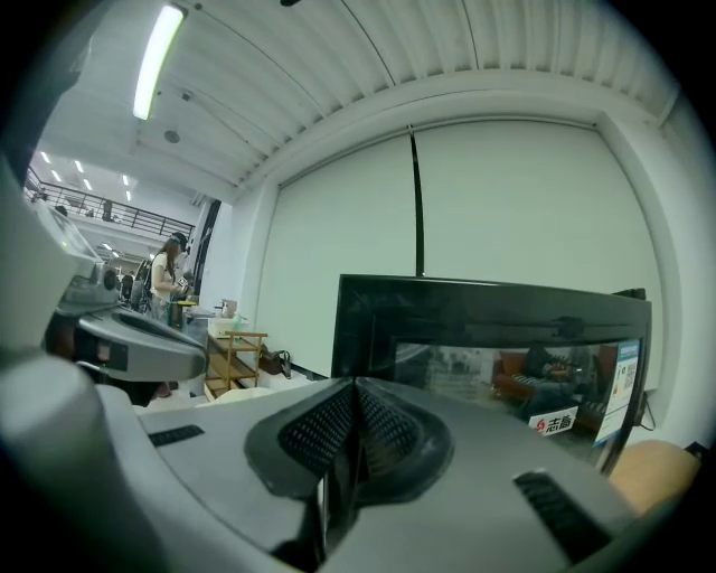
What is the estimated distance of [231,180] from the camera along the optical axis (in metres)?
1.971

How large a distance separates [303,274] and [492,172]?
5.207 ft

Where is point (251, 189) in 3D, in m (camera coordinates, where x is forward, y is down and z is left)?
(1.937, -1.449, 1.509)

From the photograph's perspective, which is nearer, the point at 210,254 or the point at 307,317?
the point at 307,317

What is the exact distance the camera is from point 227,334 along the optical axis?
3.175 feet

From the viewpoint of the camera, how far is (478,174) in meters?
0.811

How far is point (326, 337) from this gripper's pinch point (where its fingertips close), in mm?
1179

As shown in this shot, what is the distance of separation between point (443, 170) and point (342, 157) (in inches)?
38.82

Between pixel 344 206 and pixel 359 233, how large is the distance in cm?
31.9

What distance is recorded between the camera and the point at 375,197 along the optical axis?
45.41 inches

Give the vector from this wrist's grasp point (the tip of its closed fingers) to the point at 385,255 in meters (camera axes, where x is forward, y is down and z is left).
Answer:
(0.960, -0.289, -0.181)

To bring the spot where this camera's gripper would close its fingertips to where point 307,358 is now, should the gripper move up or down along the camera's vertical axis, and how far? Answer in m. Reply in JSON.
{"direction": "down", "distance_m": 0.490}

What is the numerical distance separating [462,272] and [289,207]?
1784mm

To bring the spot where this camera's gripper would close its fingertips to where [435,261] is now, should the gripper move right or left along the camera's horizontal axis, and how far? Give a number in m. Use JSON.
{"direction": "right", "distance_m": 0.457}

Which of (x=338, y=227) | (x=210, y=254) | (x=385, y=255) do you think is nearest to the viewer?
(x=385, y=255)

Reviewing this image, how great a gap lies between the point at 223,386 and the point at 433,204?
231.5 centimetres

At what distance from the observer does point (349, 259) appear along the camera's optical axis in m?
1.201

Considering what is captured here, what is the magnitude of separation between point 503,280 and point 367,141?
5.096ft

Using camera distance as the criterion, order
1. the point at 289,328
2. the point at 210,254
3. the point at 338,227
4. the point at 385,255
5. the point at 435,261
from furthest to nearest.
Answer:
1. the point at 210,254
2. the point at 289,328
3. the point at 338,227
4. the point at 385,255
5. the point at 435,261

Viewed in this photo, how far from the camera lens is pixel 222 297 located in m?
1.948

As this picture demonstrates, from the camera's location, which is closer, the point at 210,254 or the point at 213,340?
the point at 213,340

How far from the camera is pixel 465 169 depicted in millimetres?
853

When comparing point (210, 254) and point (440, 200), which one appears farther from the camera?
point (210, 254)

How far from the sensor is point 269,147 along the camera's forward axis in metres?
1.521

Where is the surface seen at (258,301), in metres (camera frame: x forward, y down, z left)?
(1.757, 0.103, 1.124)

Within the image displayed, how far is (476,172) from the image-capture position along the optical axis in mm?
819

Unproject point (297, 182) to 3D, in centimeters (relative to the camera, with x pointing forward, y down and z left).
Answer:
(169.4, -126.5, 70.7)
